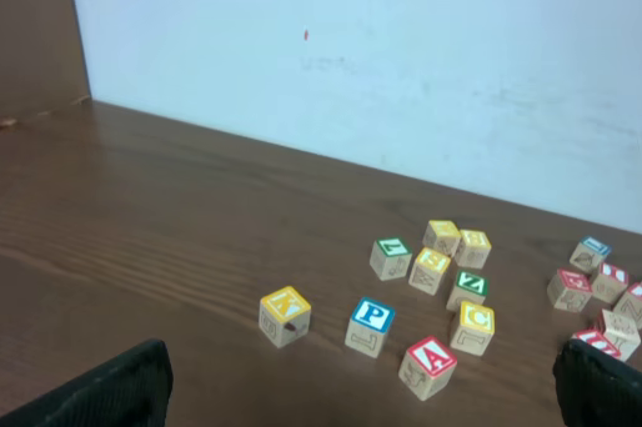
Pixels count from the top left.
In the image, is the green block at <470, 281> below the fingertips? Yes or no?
No.
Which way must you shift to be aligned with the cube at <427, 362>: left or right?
Should be right.
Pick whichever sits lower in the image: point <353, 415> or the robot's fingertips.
In the image, point <353, 415> appears lower than the robot's fingertips.
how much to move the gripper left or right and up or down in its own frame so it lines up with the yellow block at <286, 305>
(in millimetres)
Move the gripper 58 mm to the left and 129 mm down.
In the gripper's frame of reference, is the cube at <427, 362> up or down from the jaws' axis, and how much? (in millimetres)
The up/down offset of the cube at <427, 362> from the tool axis, in gripper coordinates, is 153 mm down.
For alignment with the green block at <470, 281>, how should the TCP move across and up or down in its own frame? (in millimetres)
The alignment correction needed for the green block at <470, 281> in gripper coordinates is 105 mm to the right and 150 mm down.
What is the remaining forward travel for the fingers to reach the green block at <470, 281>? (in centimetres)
The green block at <470, 281> is 25.1 cm ahead.
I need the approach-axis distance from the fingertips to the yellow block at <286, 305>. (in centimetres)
Around 18.8 cm forward.
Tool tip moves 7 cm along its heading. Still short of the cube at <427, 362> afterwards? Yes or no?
Yes
